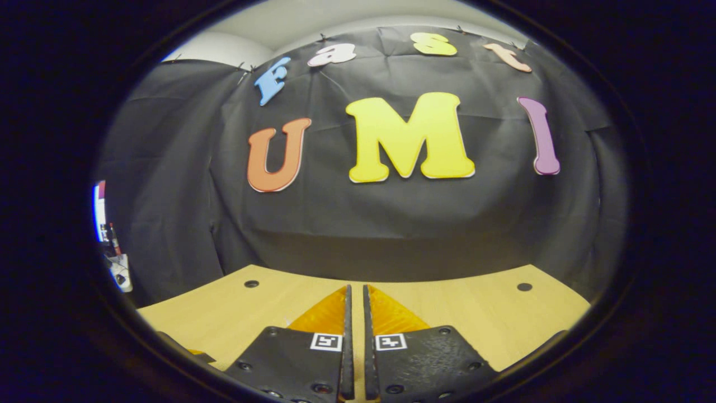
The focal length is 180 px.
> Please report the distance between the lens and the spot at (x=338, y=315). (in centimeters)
The depth of the spot at (x=338, y=315) is 9.2 cm.
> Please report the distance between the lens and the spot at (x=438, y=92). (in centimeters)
The depth of the spot at (x=438, y=92) is 42.7 cm.
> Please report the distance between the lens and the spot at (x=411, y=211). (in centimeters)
The depth of the spot at (x=411, y=211) is 46.4 cm.
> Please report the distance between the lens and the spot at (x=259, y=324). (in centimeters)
The depth of the spot at (x=259, y=324) is 27.2 cm.
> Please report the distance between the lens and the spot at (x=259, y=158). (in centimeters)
The depth of the spot at (x=259, y=158) is 61.0 cm.
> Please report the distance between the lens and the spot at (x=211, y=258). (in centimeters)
The depth of the spot at (x=211, y=258) is 55.9 cm.
